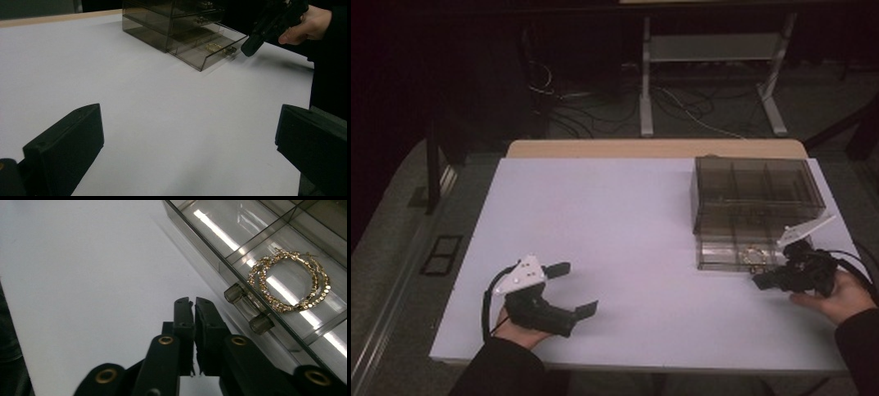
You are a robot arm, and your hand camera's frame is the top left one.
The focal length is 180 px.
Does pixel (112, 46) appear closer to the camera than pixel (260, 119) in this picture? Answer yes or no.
no
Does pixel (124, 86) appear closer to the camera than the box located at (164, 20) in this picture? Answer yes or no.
yes
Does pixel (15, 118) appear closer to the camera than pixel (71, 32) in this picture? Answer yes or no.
yes
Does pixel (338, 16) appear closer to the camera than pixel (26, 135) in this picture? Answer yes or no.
no
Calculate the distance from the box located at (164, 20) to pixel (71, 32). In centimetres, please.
18.6 cm
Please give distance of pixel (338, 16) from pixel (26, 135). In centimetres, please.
51.3 cm
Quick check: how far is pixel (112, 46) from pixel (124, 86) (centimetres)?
12.7 cm
